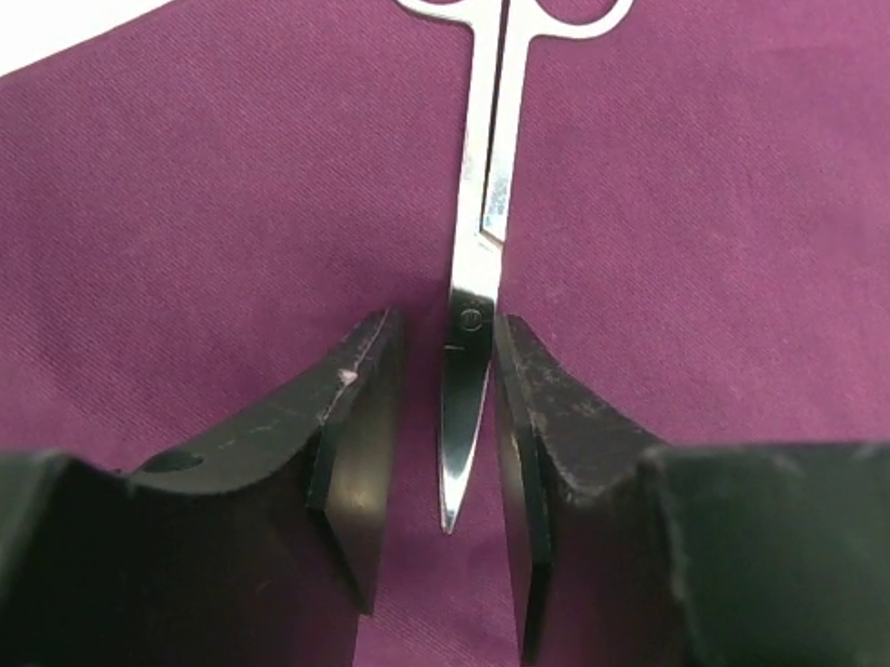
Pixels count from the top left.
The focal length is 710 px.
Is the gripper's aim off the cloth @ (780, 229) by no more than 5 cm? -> no
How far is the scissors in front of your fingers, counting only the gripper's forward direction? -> approximately 3.3 cm
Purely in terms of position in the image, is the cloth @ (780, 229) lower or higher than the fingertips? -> higher
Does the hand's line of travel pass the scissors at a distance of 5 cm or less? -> yes
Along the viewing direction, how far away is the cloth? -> approximately 16.1 cm
